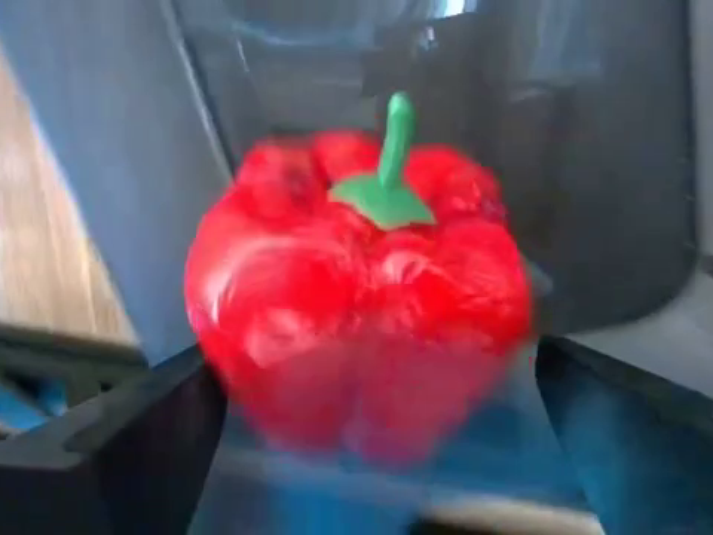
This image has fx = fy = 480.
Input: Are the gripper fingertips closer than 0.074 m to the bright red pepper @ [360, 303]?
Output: yes
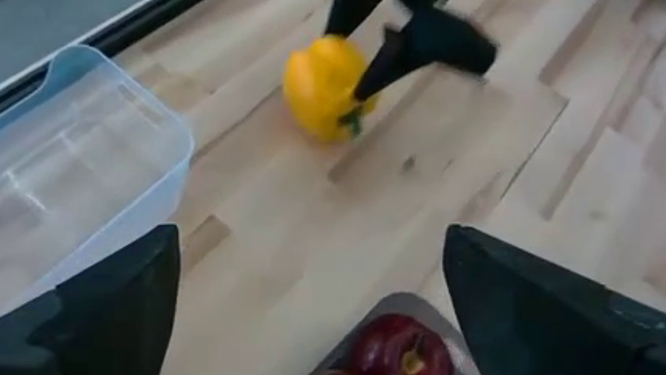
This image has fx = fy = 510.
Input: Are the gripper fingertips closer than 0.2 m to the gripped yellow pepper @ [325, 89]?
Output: no
